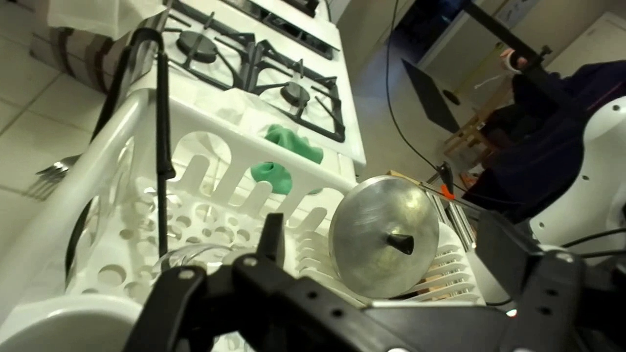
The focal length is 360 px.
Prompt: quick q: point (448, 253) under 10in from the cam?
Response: nope

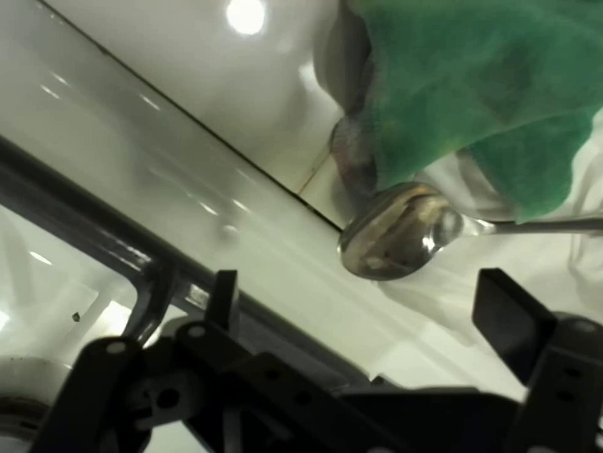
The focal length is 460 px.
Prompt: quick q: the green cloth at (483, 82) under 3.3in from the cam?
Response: nope

